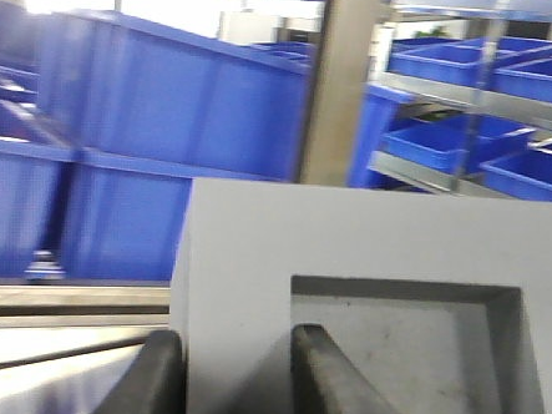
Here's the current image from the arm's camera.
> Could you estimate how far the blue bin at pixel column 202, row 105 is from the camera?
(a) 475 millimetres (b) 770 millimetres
b
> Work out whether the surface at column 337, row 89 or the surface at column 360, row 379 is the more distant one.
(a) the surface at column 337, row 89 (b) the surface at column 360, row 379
a
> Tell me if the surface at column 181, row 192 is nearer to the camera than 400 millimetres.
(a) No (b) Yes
a
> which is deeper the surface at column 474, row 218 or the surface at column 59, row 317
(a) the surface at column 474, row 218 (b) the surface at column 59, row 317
b
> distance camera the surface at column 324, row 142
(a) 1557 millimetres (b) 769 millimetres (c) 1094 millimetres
b
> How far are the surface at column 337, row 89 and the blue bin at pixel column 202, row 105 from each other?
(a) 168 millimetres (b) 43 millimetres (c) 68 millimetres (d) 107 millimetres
a
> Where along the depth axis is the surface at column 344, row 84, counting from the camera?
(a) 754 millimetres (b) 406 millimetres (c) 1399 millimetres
a
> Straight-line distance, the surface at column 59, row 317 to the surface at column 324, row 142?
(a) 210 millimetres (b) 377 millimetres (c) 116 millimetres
b
